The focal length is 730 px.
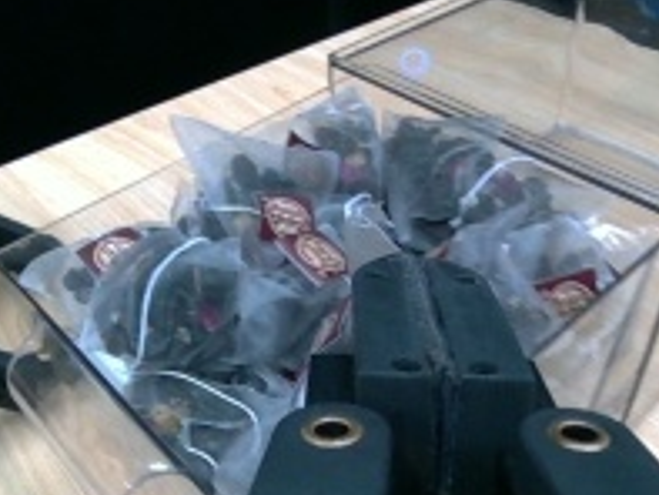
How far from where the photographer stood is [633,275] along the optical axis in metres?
0.204

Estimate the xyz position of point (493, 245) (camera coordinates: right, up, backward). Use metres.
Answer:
(0.047, 0.000, -0.206)

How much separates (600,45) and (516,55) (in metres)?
0.059

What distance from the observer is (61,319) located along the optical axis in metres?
0.226

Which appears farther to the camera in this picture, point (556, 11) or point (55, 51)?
point (55, 51)

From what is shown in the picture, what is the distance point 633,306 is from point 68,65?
3.388 feet

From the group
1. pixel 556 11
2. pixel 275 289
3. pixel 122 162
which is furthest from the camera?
pixel 122 162

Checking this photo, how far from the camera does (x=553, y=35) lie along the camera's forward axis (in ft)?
1.342

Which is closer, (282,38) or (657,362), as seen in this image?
(657,362)

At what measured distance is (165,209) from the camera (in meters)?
0.260

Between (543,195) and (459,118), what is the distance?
0.132 feet

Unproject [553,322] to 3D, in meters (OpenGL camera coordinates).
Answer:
(0.064, -0.021, -0.203)

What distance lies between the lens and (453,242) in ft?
0.683

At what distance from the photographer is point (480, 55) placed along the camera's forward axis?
0.369 meters

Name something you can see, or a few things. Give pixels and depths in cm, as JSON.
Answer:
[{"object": "box", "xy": [650, 108], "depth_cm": 41.6}, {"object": "tea bags", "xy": [232, 279], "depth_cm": 21.2}]

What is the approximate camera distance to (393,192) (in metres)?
0.252

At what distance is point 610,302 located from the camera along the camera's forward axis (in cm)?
20.3

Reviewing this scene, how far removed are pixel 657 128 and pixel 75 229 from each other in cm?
33.1
